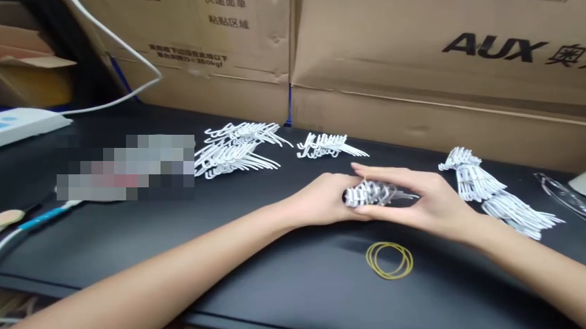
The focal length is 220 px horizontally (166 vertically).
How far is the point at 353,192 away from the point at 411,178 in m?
0.067

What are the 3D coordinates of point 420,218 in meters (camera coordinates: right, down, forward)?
(0.123, 0.069, 0.195)

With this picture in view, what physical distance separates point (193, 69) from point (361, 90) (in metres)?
0.328

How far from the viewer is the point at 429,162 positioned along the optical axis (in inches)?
14.79

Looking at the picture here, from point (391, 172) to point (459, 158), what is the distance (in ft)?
0.762

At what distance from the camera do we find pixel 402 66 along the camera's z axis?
31.0 cm

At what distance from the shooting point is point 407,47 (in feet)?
0.927

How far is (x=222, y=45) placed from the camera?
0.385 metres

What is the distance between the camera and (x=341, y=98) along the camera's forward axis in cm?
40.1

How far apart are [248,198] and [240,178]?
0.142 feet

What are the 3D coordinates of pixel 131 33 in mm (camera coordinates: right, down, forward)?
(-278, -308, 424)

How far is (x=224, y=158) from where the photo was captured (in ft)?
1.128

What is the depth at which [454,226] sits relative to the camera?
0.602 feet

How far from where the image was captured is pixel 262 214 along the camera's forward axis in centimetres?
23.9

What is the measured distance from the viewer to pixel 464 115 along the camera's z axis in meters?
0.346

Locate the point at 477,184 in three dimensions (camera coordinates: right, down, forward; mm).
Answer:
(284, 44, 289)

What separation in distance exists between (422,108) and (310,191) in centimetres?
31.0

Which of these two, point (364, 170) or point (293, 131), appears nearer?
point (364, 170)

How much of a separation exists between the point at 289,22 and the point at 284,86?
132mm
